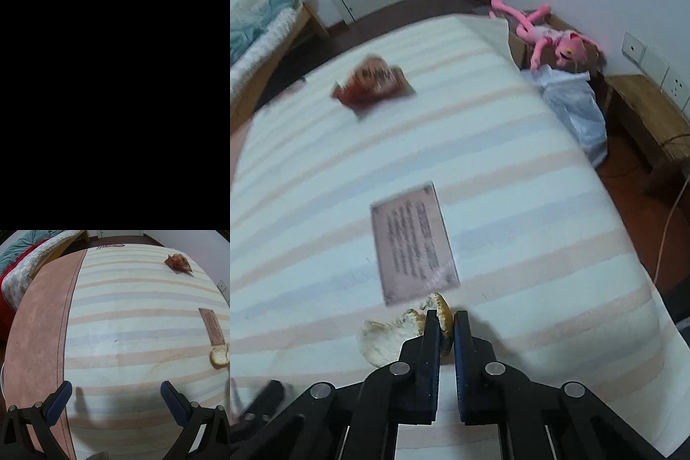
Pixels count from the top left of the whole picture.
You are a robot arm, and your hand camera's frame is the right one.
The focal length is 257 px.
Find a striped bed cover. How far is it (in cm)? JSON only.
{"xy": [531, 228], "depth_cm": 14.8}
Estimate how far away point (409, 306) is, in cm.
15.1
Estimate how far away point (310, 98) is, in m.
0.27
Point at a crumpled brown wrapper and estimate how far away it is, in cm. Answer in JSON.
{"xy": [371, 82], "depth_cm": 19.6}
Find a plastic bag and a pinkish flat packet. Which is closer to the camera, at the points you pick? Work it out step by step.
Plastic bag: at (573, 103), depth ≈ 54.0 cm
Pinkish flat packet: at (413, 242), depth ≈ 16.3 cm
Depths: 16.3 < 54.0
Closer: pinkish flat packet
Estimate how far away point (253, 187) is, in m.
0.24
